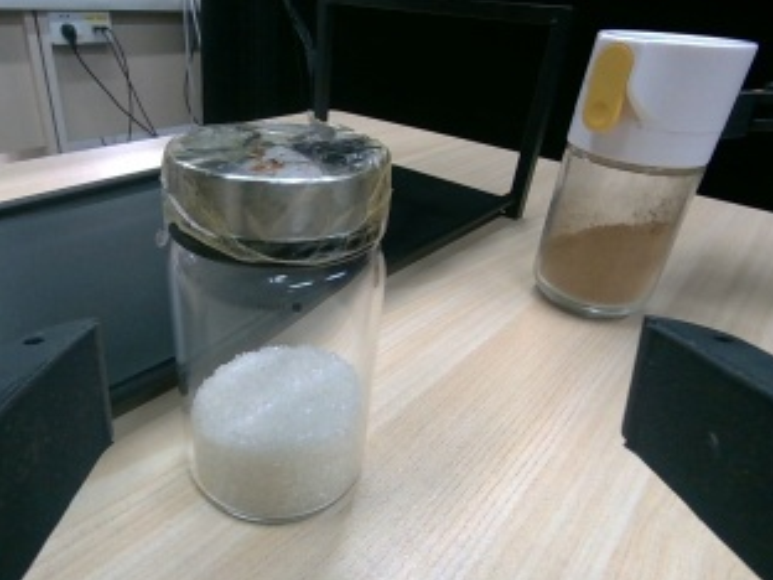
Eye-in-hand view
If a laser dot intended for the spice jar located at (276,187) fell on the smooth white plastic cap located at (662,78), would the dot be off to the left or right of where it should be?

right

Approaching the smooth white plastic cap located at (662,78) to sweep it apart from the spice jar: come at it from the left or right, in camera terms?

left

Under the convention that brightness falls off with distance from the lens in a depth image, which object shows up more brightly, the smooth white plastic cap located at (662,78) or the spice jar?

the spice jar

